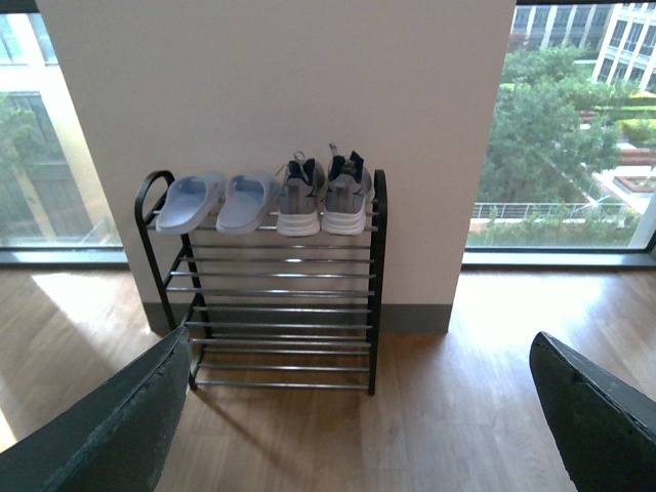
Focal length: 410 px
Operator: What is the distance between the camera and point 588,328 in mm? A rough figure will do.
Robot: 1178
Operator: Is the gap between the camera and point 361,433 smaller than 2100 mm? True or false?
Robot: True
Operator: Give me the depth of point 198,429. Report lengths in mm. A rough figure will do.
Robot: 892
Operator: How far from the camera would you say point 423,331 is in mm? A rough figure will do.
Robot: 1124
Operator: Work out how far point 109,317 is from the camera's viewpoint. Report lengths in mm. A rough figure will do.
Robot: 1254
